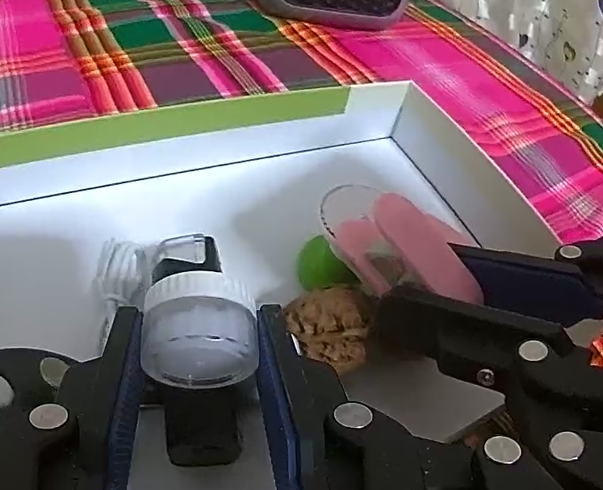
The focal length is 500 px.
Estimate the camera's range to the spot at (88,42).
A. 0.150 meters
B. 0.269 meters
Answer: B
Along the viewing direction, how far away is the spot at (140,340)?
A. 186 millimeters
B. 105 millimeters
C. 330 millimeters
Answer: B
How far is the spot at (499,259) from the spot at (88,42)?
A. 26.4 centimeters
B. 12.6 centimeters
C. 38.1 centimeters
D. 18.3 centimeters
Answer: A
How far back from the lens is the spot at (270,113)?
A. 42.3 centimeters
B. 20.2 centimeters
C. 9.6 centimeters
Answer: B
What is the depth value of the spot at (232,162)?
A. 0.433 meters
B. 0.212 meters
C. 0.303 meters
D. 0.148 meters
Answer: B
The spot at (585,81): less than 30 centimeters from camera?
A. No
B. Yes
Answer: A
